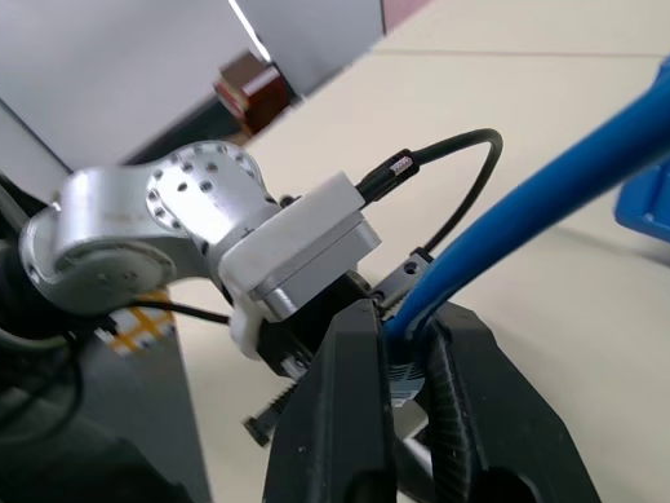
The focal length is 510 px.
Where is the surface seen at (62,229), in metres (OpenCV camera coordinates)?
(-0.126, -0.010, 0.236)

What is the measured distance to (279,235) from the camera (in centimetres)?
16.0

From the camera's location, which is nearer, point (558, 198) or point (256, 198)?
point (558, 198)

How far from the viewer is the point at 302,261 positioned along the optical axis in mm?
158

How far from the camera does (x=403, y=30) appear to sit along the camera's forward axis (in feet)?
2.303

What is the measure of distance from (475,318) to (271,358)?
0.450ft

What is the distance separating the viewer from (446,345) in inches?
2.96

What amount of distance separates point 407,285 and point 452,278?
0.138 m

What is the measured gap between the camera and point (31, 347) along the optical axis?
10.86 inches

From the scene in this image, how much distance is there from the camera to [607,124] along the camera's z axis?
4.9 cm

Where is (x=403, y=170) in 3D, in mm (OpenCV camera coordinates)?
(24, -29, 181)

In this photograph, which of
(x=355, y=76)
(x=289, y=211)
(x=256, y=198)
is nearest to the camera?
(x=289, y=211)

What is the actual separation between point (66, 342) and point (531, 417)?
290 millimetres

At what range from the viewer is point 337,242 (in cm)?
16.6

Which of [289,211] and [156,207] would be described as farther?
[156,207]

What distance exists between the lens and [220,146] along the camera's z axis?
253 mm

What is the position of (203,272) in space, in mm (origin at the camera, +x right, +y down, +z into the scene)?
(-66, 11, 256)

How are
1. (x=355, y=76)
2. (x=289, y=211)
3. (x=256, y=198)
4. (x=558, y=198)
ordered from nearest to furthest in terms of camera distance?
(x=558, y=198), (x=289, y=211), (x=256, y=198), (x=355, y=76)

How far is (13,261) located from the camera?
0.257 meters

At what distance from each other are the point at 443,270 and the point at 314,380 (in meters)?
0.023

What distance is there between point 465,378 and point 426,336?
1.5 centimetres

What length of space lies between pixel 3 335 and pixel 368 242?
0.703ft

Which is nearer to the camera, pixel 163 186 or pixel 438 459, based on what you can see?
pixel 438 459
